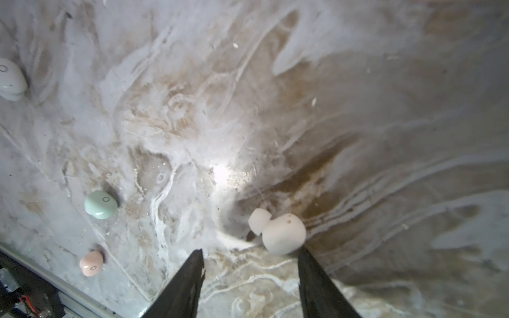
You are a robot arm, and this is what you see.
- If this photo were rotated a quarter turn clockwise, which part would the pink earbud at pixel 91,263 end up in, bottom or top?
(a) top (b) bottom
- a
- To make the white earbud at pixel 284,234's bounding box enclose the mint earbud at pixel 100,204 as well, do you extend it on the left or right side?
(a) left (b) right
- a
- If this scene were split into depth-ordered layers for compositing, would the layer for the white earbud at pixel 284,234 sit above the layer for the pink earbud at pixel 91,263?
(a) yes (b) no
- a
- To widen the gap between the pink earbud at pixel 91,263 and the white earbud at pixel 284,234 by moving only the white earbud at pixel 284,234, should it be shoved left or right in the image?
(a) left (b) right
- b
- Is it false that the pink earbud at pixel 91,263 is closer to the camera than the white earbud at pixel 284,234?
(a) yes (b) no
- a
